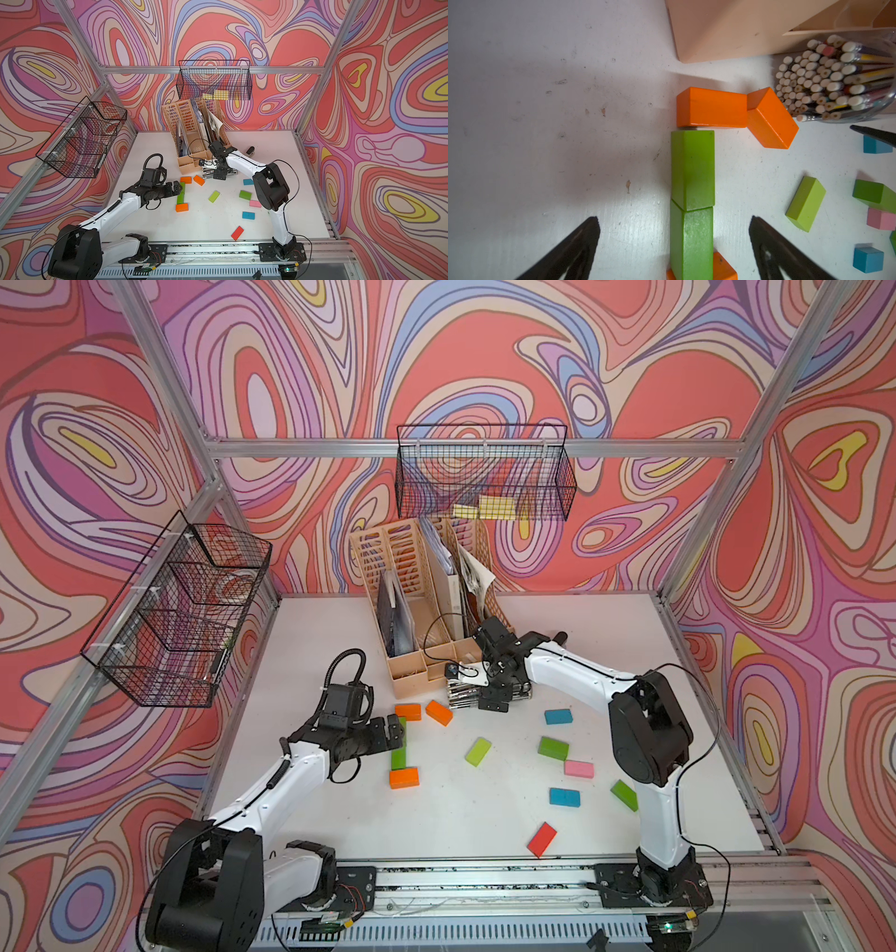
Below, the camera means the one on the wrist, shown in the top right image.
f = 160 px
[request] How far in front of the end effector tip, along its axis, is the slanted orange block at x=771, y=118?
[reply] Around 8.5 cm
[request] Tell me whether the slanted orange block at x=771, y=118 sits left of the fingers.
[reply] Nope
